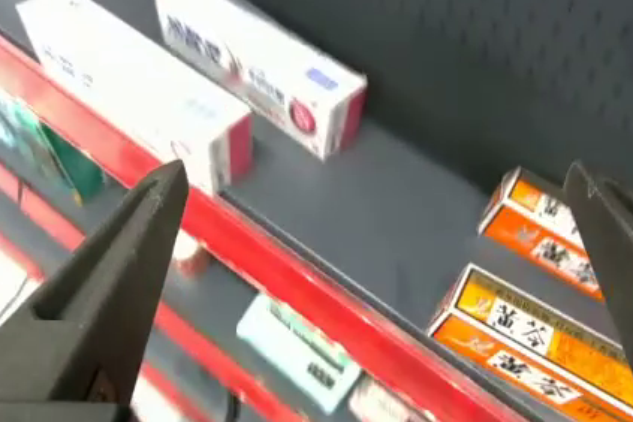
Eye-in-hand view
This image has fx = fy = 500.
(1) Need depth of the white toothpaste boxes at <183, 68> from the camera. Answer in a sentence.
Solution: It's about 34.5 centimetres away.
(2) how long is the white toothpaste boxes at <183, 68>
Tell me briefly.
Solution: About 20.4 centimetres.
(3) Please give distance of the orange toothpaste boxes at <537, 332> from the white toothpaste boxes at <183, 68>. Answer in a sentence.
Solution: I'd say 28.2 centimetres.
